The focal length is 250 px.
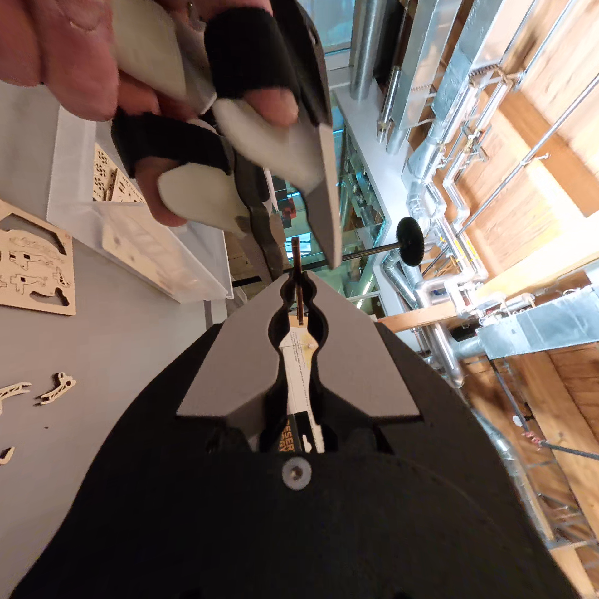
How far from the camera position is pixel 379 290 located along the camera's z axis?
4461 millimetres

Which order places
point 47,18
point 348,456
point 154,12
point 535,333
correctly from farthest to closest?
point 535,333
point 154,12
point 47,18
point 348,456

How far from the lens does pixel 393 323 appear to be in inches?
117.88

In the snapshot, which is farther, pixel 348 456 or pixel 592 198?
pixel 592 198

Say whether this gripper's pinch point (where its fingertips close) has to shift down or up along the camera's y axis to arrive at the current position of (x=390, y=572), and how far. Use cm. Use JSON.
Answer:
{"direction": "down", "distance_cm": 5.6}

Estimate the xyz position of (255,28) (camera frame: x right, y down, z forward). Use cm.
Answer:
(-1.5, -9.3, 8.6)

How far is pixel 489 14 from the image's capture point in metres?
1.92

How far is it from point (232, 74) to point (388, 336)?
0.11m

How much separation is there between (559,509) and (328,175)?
4921mm

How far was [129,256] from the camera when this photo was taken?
32.6 centimetres

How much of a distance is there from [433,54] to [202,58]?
12.689ft

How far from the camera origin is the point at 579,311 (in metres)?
1.59

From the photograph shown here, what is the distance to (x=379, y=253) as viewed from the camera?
4.36 metres

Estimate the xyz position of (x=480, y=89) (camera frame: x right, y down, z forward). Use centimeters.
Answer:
(168.7, -195.2, 233.8)

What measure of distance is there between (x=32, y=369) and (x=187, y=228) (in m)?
0.41

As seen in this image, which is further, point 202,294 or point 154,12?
point 202,294

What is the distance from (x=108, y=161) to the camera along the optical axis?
0.36 metres

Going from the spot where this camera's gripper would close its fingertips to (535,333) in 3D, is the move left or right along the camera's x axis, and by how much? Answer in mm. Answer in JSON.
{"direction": "right", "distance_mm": 1804}

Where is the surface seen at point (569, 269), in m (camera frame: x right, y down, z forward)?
(2.091, -0.231, 1.948)

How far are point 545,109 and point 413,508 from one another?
358.9cm

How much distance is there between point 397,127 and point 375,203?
1250 millimetres

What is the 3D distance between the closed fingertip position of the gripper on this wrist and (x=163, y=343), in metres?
0.35

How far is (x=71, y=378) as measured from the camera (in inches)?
9.18

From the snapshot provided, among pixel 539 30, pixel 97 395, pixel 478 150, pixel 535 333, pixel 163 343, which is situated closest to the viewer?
pixel 97 395

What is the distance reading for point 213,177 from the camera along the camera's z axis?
13.3 centimetres

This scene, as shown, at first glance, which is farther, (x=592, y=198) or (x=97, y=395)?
(x=592, y=198)

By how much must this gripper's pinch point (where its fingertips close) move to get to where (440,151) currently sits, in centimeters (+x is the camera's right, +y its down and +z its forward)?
(158.7, -164.9, 266.7)
